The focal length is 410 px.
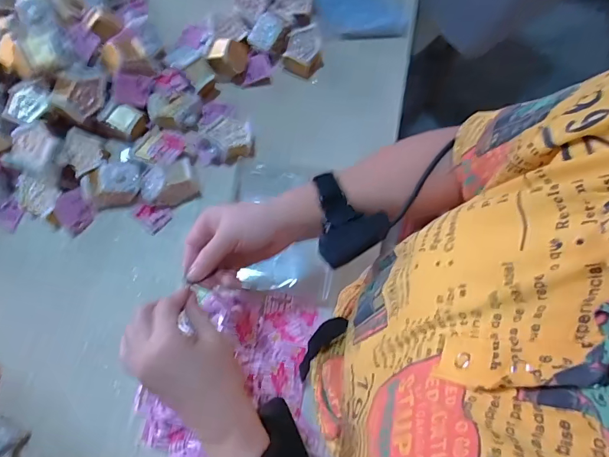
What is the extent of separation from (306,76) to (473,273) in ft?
1.909

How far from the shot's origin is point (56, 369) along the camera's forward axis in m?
0.579

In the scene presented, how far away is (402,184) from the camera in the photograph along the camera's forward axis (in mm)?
422

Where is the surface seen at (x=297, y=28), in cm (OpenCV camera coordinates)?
(-1.5, -35.7, 73.8)

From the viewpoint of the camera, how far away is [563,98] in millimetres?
306

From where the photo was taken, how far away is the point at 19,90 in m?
0.592

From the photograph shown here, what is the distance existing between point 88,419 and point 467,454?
1.821ft

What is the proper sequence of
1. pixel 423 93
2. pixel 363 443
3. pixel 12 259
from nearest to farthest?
pixel 363 443
pixel 12 259
pixel 423 93

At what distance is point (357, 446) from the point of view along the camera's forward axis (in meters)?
0.330

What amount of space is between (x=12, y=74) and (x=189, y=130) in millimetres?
274

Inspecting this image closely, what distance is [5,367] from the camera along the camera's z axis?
0.562m

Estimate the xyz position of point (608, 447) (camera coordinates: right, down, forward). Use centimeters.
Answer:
(12.3, 8.9, 17.7)

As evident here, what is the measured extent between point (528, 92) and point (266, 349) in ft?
5.576

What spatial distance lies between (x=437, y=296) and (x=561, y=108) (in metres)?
0.151

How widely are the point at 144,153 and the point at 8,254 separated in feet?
0.830

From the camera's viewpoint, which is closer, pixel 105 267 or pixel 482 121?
pixel 482 121

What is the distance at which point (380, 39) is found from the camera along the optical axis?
80.4cm

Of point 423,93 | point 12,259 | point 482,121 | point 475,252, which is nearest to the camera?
point 475,252

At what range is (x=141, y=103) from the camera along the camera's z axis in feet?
2.171

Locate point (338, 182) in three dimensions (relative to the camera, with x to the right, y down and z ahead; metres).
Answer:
(0.033, -0.047, 0.425)

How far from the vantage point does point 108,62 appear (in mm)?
618

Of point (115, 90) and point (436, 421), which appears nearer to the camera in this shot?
point (436, 421)

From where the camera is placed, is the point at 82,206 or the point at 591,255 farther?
the point at 82,206
